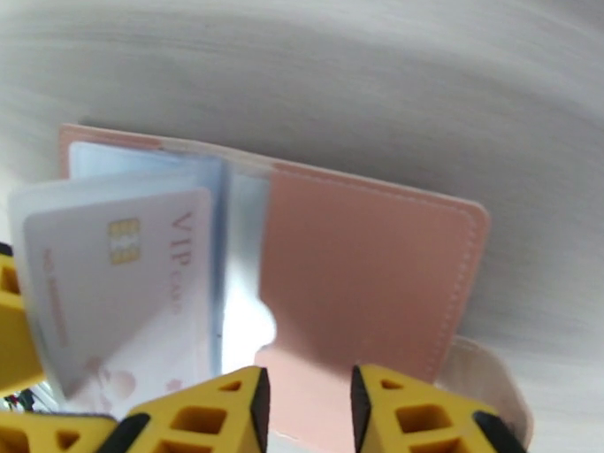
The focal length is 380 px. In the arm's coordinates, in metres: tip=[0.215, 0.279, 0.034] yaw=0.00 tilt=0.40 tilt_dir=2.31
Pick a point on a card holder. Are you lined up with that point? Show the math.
Card holder: at (366, 279)
Going straight down, the gripper lands at: (337, 356)
Offset right in the image ≈ 0.007 m
Offset up in the image ≈ 0.027 m
Image right, in the arm's axes = (cos(yaw), sin(yaw)) = (cos(0.00), sin(0.00)) = (1.000, 0.000)
Image up, in the arm's axes = (-sin(yaw), cos(yaw)) = (0.000, 1.000)
Move = offset right * image right + offset up * image up = 0.007 * (1.000, 0.000) + 0.027 * (0.000, 1.000) = (0.007, 0.027) m
New position = tip + move = (0.215, 0.279) + (0.007, 0.027) = (0.222, 0.306) m
Distance to move = sqrt(0.007^2 + 0.027^2) = 0.028 m
Lined up (within 0.02 m)? 0.028 >= 0.02, so no
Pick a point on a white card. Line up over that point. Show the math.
White card: at (115, 279)
Going straight down, the gripper lands at: (337, 356)
Offset right in the image ≈ -0.050 m
Offset up in the image ≈ 0.031 m
Image right, in the arm's axes = (cos(yaw), sin(yaw)) = (cos(0.00), sin(0.00)) = (1.000, 0.000)
Image up, in the arm's axes = (-sin(yaw), cos(yaw)) = (0.000, 1.000)
Move = offset right * image right + offset up * image up = -0.050 * (1.000, 0.000) + 0.031 * (0.000, 1.000) = (-0.050, 0.031) m
New position = tip + move = (0.215, 0.279) + (-0.050, 0.031) = (0.165, 0.310) m
Distance to move = sqrt((-0.050)^2 + 0.031^2) = 0.059 m
Lined up already (within 0.02 m)? 0.059 >= 0.02, so no
